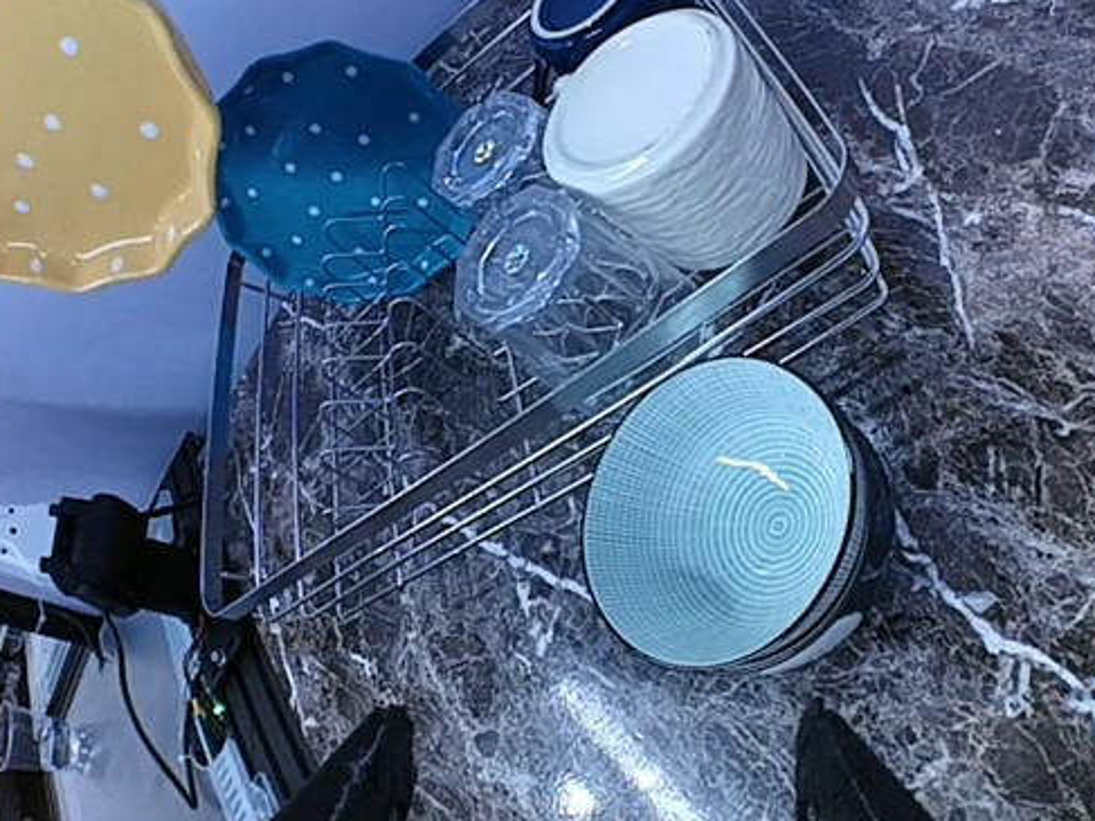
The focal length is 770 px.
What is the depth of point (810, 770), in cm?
8.6
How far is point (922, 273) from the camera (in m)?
0.323
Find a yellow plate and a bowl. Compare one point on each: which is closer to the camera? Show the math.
Yellow plate: pixel (55, 77), depth ≈ 23.7 cm
Bowl: pixel (720, 502), depth ≈ 28.6 cm
Compare the depths: 23.7 < 28.6
Closer to the camera: yellow plate
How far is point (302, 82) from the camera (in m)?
0.438
